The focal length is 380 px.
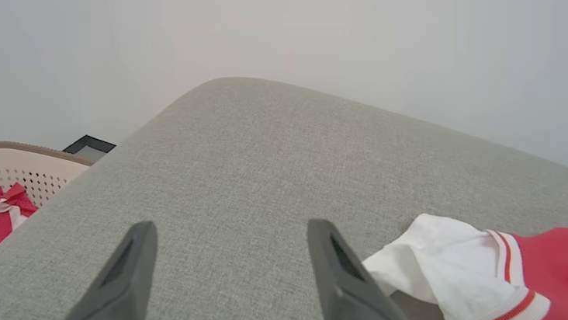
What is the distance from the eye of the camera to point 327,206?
1.008 ft

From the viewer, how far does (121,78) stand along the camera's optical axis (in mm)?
803

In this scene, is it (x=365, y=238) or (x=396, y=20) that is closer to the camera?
(x=365, y=238)

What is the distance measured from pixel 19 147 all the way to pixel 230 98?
0.458m

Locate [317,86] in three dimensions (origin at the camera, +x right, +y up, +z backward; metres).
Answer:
(0.059, 0.132, -0.703)

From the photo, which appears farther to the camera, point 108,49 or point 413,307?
point 108,49

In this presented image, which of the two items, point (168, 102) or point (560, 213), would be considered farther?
point (168, 102)

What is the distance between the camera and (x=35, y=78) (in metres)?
0.697

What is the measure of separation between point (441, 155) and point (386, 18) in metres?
0.307

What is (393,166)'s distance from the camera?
368mm

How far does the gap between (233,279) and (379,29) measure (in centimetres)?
51.4

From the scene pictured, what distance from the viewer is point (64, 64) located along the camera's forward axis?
765 mm

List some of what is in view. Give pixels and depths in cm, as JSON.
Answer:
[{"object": "cushion", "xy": [223, 154], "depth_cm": 34.8}]

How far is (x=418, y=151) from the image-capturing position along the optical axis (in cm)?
40.1

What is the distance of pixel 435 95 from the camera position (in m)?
0.667

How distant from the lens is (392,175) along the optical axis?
0.356 m

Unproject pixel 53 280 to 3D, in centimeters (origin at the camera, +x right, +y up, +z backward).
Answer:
(-14.6, -7.7, -22.2)

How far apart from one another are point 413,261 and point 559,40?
0.539 meters
